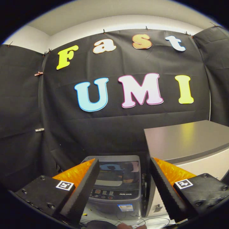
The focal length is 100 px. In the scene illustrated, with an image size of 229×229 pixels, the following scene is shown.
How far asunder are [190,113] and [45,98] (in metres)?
1.475

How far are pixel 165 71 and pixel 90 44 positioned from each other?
84.5cm

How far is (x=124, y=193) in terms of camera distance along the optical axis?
0.298 metres

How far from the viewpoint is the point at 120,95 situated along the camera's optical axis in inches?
33.27

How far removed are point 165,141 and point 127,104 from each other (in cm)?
58.1

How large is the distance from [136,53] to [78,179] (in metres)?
1.035

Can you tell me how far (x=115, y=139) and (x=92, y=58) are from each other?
907 millimetres

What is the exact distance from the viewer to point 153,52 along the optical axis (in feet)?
2.484

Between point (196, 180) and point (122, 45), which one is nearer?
point (196, 180)

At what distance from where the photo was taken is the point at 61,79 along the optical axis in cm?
93.1

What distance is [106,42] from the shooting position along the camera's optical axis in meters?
0.832

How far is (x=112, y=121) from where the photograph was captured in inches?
33.98

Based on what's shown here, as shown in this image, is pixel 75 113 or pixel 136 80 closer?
pixel 136 80

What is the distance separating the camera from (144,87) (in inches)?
31.72

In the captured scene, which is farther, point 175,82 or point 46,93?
point 46,93

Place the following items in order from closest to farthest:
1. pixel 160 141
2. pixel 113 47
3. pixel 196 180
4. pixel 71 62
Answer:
pixel 196 180, pixel 160 141, pixel 113 47, pixel 71 62

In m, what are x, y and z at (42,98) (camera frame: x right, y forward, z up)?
(-0.839, 0.984, 0.220)

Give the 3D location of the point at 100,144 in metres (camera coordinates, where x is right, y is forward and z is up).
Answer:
(-0.133, 0.904, -0.310)

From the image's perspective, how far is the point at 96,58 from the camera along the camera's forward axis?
859 mm

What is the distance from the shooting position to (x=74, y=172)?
0.327 ft

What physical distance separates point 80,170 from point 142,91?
81.3 centimetres

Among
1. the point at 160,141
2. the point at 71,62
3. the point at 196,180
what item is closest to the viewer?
the point at 196,180

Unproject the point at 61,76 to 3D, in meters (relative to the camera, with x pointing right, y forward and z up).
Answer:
(-0.575, 0.930, 0.460)
